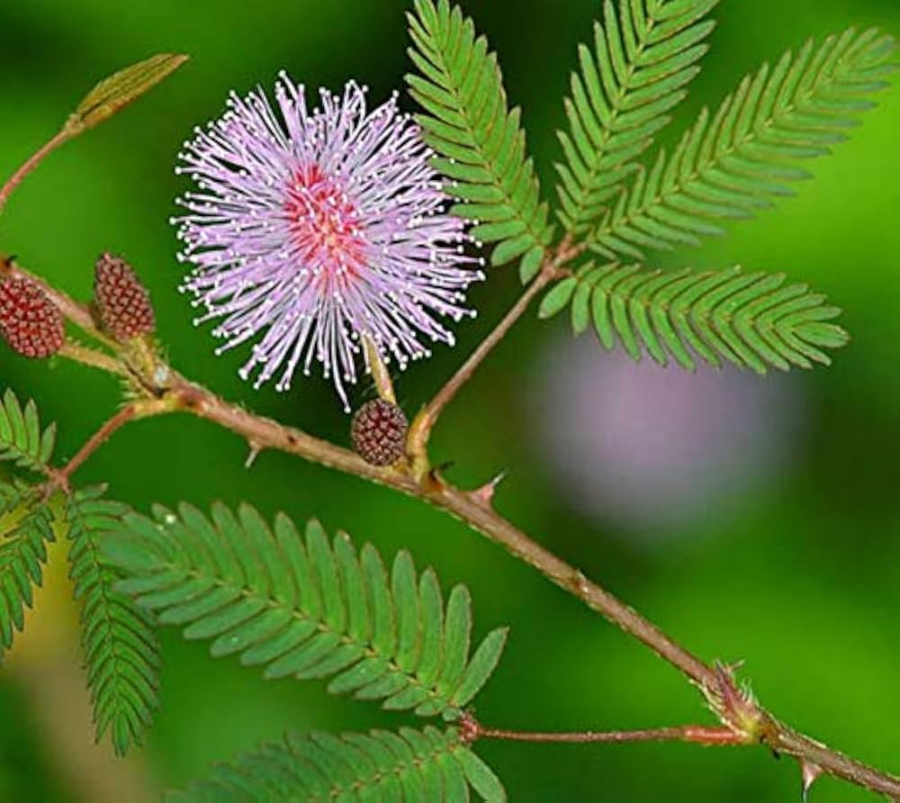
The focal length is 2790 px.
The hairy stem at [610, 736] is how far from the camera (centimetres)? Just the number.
18.3
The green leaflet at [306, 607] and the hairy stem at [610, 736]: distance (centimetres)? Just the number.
2.3
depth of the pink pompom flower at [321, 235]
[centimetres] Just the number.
19.7
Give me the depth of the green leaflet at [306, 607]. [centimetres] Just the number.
17.7
